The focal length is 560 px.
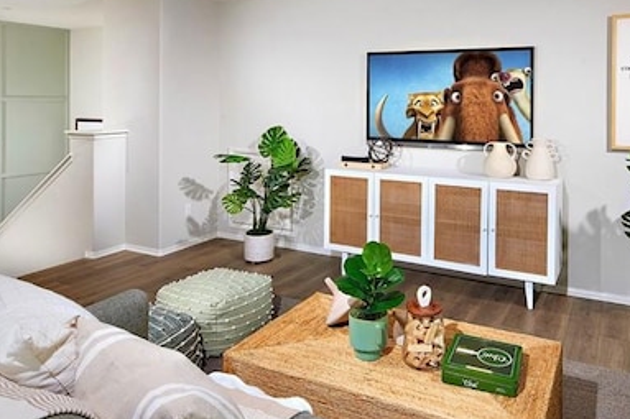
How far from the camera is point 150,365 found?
1.14 meters

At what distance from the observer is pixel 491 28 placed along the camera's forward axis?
4.06m

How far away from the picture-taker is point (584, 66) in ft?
12.2

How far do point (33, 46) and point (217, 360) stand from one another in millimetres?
5813

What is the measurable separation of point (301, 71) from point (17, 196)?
13.7 ft

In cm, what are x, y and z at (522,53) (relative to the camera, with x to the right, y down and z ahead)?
(151, -114, 393)

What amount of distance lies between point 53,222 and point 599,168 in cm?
438

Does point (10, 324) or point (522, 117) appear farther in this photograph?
point (522, 117)

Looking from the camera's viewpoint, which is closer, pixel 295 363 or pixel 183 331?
pixel 295 363

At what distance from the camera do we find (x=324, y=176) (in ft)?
15.9

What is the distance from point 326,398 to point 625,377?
169 cm

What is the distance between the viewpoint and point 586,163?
378 cm

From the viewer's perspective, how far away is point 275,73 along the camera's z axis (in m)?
5.27

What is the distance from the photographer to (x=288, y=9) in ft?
16.6

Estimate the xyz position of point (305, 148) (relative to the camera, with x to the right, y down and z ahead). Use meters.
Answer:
(-0.07, -0.56, 5.17)

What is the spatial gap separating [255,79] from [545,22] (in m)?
2.69

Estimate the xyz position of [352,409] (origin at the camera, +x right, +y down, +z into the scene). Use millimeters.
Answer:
(128, 646, 1835)

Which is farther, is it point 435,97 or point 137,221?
point 137,221

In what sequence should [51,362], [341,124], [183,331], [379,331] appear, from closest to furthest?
[51,362]
[379,331]
[183,331]
[341,124]

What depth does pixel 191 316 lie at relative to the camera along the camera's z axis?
285 centimetres

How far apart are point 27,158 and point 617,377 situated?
22.7 feet

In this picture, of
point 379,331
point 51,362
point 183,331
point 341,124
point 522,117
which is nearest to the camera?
point 51,362

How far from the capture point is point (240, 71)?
5.49 m
